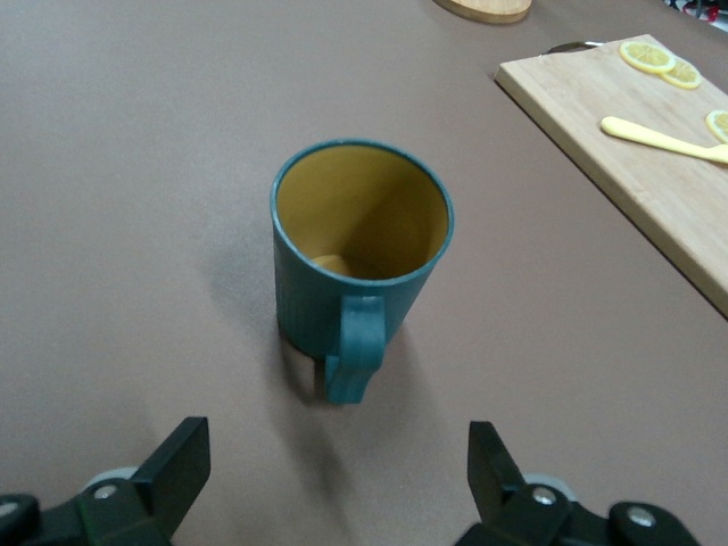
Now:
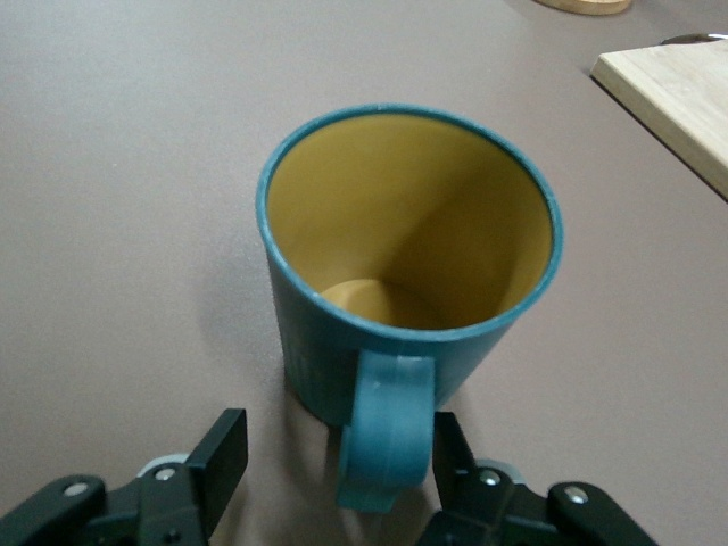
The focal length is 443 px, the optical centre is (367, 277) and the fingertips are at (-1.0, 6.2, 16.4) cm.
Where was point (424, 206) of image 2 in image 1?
[369, 203]
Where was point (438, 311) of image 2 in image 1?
[382, 270]
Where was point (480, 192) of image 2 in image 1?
[406, 192]
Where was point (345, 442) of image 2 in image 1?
[328, 365]
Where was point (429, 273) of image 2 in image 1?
[376, 248]
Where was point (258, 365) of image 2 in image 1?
[258, 323]
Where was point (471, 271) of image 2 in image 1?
[404, 244]
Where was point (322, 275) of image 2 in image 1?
[307, 251]
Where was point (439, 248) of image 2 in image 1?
[382, 230]
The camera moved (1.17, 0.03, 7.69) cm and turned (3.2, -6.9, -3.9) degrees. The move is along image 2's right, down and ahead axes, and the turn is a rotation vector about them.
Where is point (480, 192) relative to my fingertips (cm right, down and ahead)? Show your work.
Match in image 1: (406, 192)
Lens distortion: small
Corrected for the turn = (406, 192) rotated by (-3.2, 6.9, 3.9) degrees = (465, 221)
Disparity in y = 221 - 192 = 29 px
Pixels from centre = 221 - 277 = -56 px
Depth = (focal length * move down - pixels from centre * move ahead) / disparity = (443 * 0.03 - (-56) * 7.69) / 29 = (13.29 - (-430.64)) / 29 = 443.93 / 29 = 15.3 cm
Right of the camera = (x - centre x) * depth / focal length = (480 - 367) * 15.3 / 443 = 3.9 cm
Down from the camera = (y - centre y) * depth / focal length = (192 - 277) * 15.3 / 443 = -2.9 cm
From the fingertips = (right, down, depth) - fingertips = (3.9, -2.9, 15.3) - (-1.0, 6.2, 16.4) = (4.9, -9.1, -1.1) cm
If I closed now, would that point be between the fingertips? no
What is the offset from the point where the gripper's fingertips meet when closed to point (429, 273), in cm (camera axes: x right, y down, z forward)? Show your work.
Match in image 1: (376, 248)
Lens distortion: small
Corrected for the turn = (376, 248) rotated by (-3.2, 6.9, 3.9) degrees = (431, 275)
Disparity in x = 431 - 429 = 2 px, too small to triangulate
Depth ≈ 19.3 cm
Right of the camera = (x - centre x) * depth / focal length = (429 - 367) * 19.3 / 443 = 2.7 cm
Down from the camera = (y - centre y) * depth / focal length = (273 - 277) * 19.3 / 443 = -0.2 cm
From the fingertips = (right, down, depth) - fingertips = (2.7, -0.2, 19.3) - (-1.0, 6.2, 16.4) = (3.7, -6.4, 2.9) cm
If I closed now, would that point be between the fingertips? no
